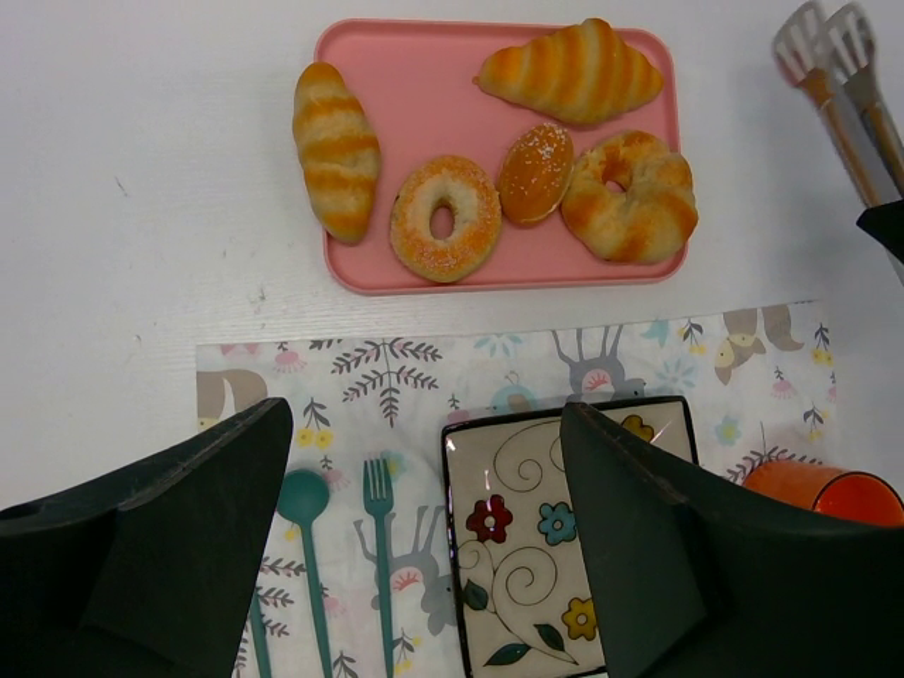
Prompt: Should the hand be moved left or right to match up with the flowered square plate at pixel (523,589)?
Response: Right

Prompt: Is the croissant at pixel (575,74) on the gripper's line, within 51 mm? Reply YES or NO.
Response: NO

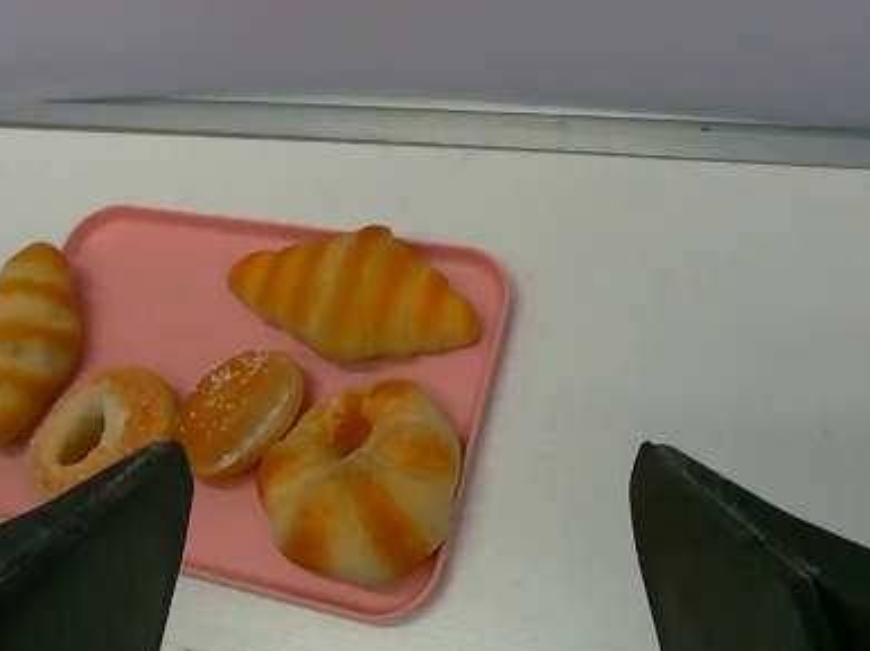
Prompt: Should the hand be moved left or right to match up with the bread at pixel (359,485)?
Response: Left

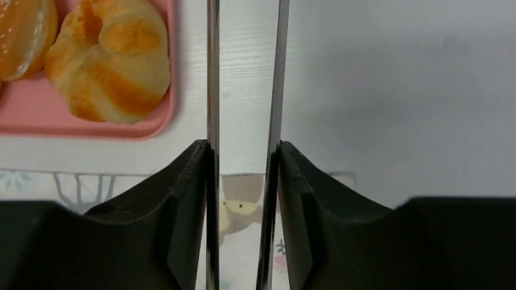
Prompt: Should the hand be moved left or right to match up with the bread at pixel (106,61)?
Response: Left

